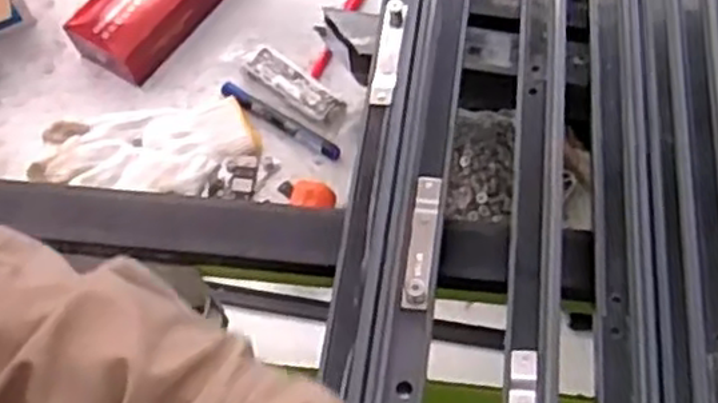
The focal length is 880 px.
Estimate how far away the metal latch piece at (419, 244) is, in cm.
52.9
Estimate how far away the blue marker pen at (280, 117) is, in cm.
90.7
